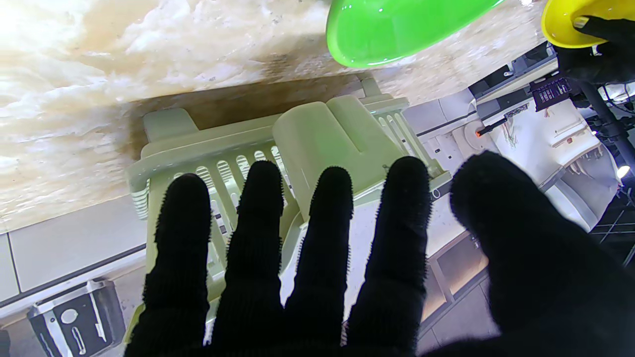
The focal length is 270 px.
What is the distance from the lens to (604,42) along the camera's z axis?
35.8 cm

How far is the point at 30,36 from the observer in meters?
0.143

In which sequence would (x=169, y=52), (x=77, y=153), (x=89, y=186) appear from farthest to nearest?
(x=89, y=186) > (x=77, y=153) > (x=169, y=52)

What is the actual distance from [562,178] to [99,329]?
9.676 ft

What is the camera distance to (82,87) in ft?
0.635

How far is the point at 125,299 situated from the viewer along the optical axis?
0.471 meters

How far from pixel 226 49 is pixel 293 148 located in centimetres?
9.7

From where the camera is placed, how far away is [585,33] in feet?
1.221

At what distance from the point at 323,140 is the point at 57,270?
489mm

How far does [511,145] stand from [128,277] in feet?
7.959

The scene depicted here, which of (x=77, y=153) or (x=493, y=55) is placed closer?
(x=77, y=153)

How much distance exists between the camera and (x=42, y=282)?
1.360 feet

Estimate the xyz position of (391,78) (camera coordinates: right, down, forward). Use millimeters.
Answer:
(150, -174, 475)

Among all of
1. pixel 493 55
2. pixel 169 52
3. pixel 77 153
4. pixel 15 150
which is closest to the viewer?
pixel 169 52

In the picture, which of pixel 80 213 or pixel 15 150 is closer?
pixel 15 150

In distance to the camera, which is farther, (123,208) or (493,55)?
(493,55)

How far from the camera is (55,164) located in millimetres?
279

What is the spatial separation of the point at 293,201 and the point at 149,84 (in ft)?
0.520

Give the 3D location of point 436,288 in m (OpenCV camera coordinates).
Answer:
(0.359, 0.306, 0.742)

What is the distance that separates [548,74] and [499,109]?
37.1cm

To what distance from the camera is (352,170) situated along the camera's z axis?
239mm

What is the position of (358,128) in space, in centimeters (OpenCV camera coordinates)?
(5.1, -4.8, 26.6)

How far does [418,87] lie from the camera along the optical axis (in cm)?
61.3
